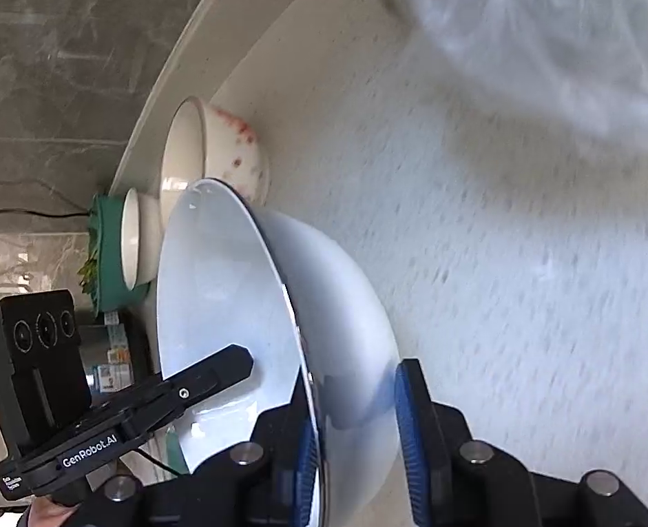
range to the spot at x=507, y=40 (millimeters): 78
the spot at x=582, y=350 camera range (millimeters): 115
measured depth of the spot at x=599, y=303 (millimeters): 111
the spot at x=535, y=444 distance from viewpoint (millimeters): 127
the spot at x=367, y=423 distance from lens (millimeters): 113
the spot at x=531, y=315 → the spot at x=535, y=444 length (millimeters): 48
